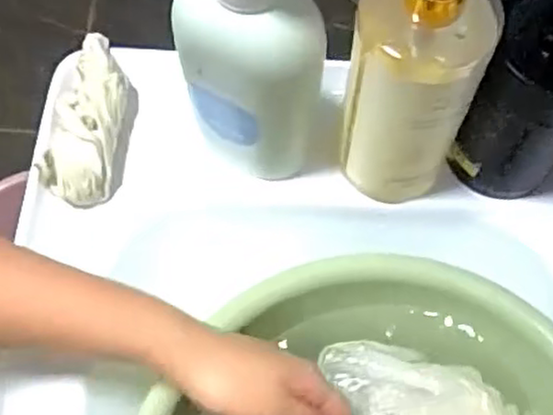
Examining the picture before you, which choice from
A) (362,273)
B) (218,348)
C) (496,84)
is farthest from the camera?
(362,273)

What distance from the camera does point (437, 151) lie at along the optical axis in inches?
17.00

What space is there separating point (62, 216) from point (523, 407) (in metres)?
0.34

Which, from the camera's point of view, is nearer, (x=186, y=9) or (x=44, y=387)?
(x=186, y=9)

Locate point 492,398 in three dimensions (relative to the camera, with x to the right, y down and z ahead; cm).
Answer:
(15.0, 13.2, 47.1)

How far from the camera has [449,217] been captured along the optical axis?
49.1 cm

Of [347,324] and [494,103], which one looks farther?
[347,324]

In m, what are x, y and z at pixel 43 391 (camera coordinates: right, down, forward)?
(-0.141, 0.112, 0.437)

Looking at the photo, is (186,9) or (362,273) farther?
(362,273)

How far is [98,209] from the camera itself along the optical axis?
49.1 centimetres

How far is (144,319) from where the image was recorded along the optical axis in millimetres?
369

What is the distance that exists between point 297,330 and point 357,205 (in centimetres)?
10.0

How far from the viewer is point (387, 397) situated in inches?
18.49

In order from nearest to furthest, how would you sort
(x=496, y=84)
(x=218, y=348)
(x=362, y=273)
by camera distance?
(x=218, y=348) < (x=496, y=84) < (x=362, y=273)

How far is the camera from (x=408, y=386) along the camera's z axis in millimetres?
468

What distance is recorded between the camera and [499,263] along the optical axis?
49.1 cm

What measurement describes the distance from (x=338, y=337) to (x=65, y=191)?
21.2 cm

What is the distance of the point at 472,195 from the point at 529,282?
0.248 feet

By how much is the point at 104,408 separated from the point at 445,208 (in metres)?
0.27

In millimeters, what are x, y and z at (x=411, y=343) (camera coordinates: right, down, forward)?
(97, 98, 493)

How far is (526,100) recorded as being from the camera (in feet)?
1.40

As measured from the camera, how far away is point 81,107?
484 mm
